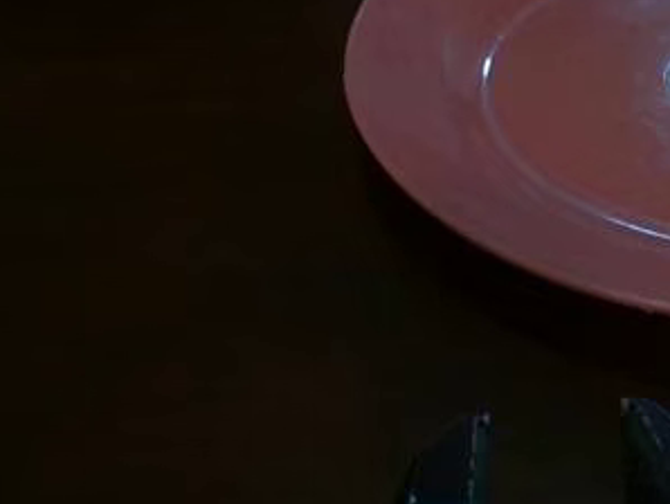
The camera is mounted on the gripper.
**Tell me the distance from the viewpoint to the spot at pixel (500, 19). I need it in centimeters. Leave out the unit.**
25.5

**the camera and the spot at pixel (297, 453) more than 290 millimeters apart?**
No.

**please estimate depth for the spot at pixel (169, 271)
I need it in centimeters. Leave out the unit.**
20.9

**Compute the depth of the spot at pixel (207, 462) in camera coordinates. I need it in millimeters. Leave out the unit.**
168

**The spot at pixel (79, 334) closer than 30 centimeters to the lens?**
Yes.

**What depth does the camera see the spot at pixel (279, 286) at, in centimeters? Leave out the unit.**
20.0

